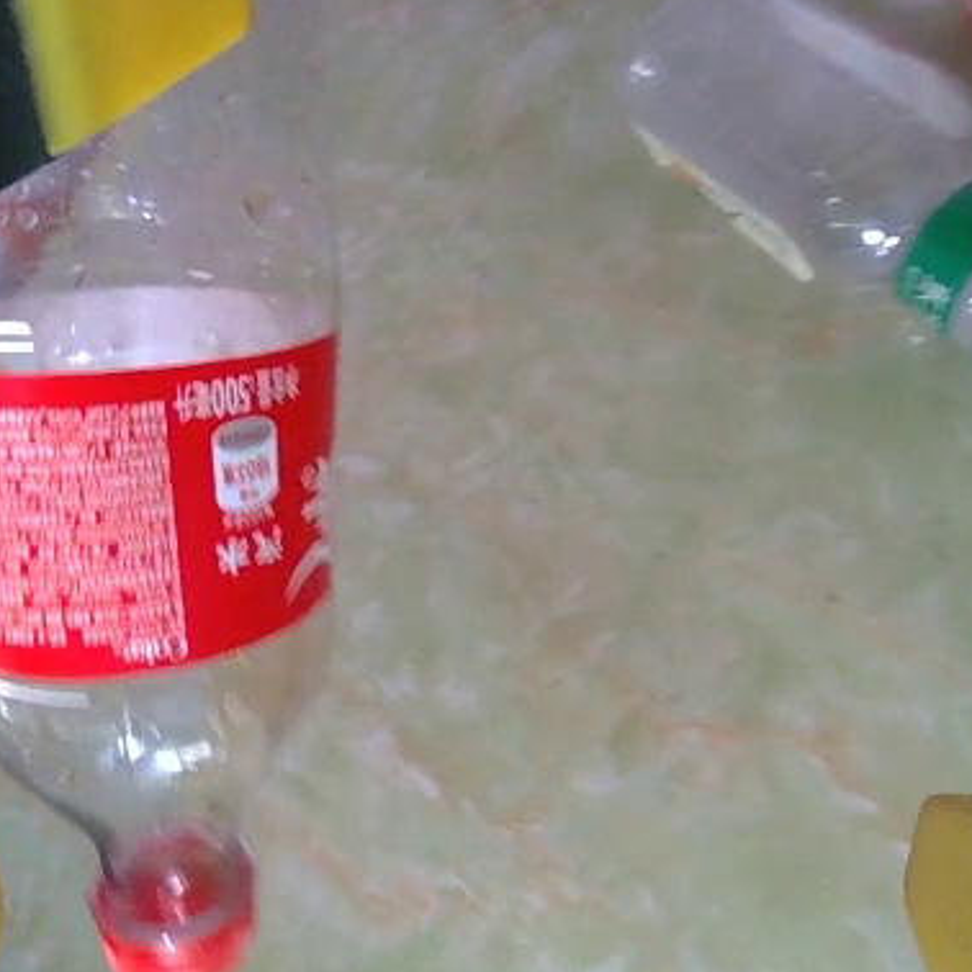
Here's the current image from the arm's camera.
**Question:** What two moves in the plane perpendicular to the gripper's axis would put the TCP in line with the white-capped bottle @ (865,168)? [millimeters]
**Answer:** The gripper should go 112 millimeters to the right and 33 millimeters up.

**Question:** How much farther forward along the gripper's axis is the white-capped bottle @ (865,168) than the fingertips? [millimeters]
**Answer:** I'd say 202 millimeters.

